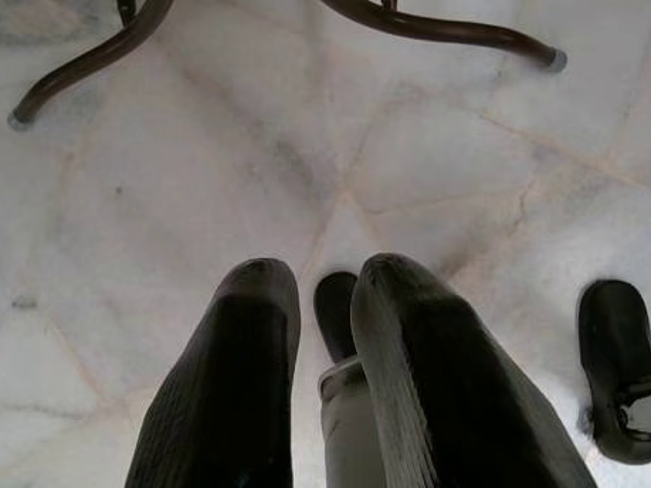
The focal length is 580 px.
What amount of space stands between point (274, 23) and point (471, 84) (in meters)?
0.239

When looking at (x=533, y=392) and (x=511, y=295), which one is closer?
(x=533, y=392)

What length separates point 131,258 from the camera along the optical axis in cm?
66.7

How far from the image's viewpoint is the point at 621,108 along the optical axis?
0.666m

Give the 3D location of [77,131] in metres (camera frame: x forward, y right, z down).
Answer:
(0.674, -0.301, -0.137)

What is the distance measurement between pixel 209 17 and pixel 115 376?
0.440 m

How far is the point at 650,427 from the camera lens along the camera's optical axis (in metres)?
0.569

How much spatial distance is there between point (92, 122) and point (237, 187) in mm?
196

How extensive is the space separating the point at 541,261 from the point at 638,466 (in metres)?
0.243

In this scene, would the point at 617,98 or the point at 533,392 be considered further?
the point at 617,98

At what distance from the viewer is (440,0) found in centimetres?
67.0

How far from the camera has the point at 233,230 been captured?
66.5 centimetres

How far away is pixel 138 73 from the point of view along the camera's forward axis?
672mm

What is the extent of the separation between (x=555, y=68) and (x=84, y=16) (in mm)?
561

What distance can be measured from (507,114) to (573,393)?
32.0cm

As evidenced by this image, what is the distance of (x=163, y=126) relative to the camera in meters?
0.670

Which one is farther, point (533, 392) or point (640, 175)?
point (640, 175)

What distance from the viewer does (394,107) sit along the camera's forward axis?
0.666 metres

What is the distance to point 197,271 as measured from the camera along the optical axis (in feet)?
2.182

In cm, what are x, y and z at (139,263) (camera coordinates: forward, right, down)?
(66.7, -22.1, 2.3)

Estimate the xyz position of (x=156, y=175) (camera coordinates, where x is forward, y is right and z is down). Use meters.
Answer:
(0.669, -0.201, -0.082)
